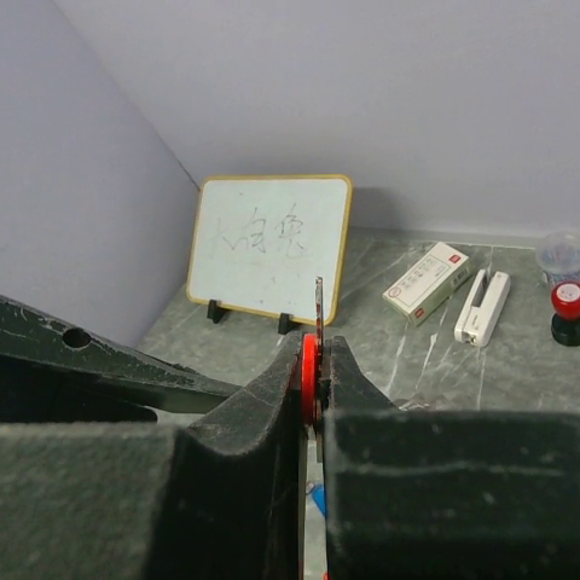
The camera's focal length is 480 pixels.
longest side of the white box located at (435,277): 0.11 m
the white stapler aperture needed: 0.04 m
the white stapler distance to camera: 0.58 m
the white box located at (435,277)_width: 0.06 m
